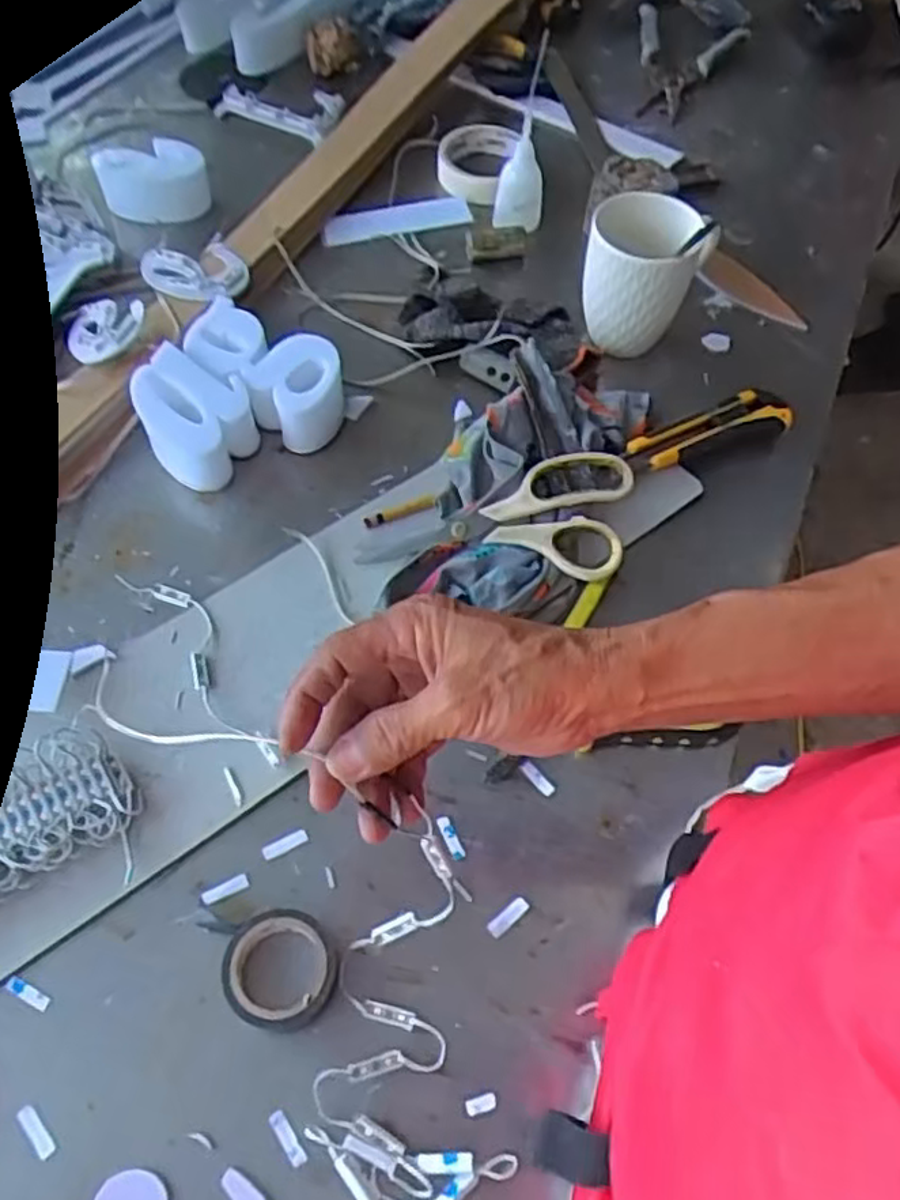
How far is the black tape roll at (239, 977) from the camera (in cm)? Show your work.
Edge pixels: (279, 909), (279, 1031)
True size ~ 6.3 cm
Size in the image = 1031 - 909 = 122 px
Focal length ~ 870 px
Distance from the camera = focal length * true size / size in the image = 870 * 6.3 / 122 = 44.9 cm
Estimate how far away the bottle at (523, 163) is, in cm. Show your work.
Edge pixels: (544, 30), (518, 229)
True size ~ 17.8 cm
Size in the image = sqrt((544 - 518)**2 + (229 - 30)**2) = 201 px
Distance from the camera = focal length * true size / size in the image = 870 * 17.8 / 201 = 77.0 cm
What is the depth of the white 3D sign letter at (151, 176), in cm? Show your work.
Edge pixels: (96, 178), (209, 179)
True size ~ 10.2 cm
Size in the image = sqrt((209 - 96)**2 + (179 - 178)**2) = 113 px
Distance from the camera = focal length * true size / size in the image = 870 * 10.2 / 113 = 78.5 cm
